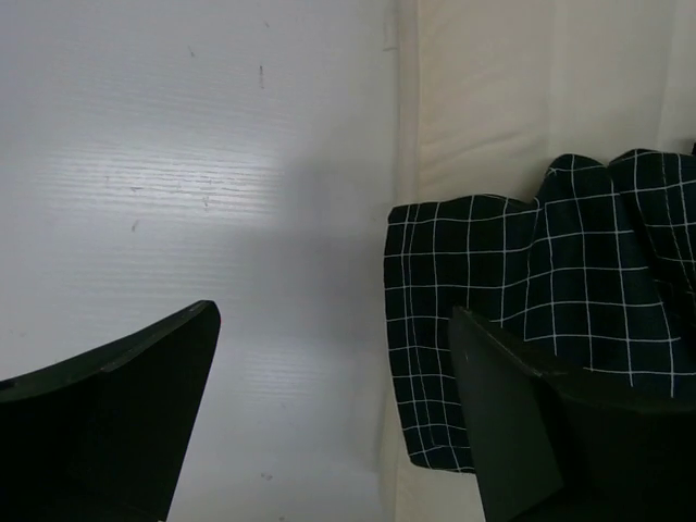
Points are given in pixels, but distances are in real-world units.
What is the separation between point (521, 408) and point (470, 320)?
0.040 meters

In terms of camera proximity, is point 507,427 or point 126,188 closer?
point 507,427

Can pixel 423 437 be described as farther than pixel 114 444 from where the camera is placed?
Yes

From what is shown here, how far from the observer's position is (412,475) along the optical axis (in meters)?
0.280

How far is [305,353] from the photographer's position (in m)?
0.313

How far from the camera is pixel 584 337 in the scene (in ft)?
0.720

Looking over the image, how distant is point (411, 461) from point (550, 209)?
167 mm

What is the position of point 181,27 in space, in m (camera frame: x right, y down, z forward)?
(-0.103, -0.143, 0.262)

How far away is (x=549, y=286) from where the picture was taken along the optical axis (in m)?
0.224

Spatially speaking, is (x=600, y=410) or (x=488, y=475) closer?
(x=600, y=410)

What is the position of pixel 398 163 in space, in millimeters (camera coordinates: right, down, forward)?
(34, -66, 291)

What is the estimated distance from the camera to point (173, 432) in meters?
0.113

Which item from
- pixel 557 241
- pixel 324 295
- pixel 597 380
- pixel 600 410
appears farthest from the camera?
pixel 324 295

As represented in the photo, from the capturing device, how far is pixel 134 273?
28.8 centimetres

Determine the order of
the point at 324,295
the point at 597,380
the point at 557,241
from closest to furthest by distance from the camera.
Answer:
the point at 597,380
the point at 557,241
the point at 324,295

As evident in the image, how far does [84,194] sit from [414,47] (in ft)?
0.757

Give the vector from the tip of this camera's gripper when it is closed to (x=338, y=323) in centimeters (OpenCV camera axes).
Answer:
(-0.1, 2.9, 16.3)

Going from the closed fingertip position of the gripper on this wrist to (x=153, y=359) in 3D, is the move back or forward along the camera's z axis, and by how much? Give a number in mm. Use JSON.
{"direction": "back", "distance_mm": 48}

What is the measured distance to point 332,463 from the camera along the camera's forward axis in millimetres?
332

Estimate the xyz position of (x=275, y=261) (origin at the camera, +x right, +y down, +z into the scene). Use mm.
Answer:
(-50, 1, 298)

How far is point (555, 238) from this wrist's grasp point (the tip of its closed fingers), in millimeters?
138

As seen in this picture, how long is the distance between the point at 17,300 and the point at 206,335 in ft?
0.732

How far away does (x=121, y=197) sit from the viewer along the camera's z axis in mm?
277

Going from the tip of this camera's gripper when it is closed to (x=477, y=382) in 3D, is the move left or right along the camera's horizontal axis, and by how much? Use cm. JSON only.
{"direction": "right", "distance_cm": 4.1}

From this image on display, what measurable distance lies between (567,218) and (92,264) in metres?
0.291

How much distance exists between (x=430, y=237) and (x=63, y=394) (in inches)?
7.22

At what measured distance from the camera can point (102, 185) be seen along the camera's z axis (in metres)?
0.275
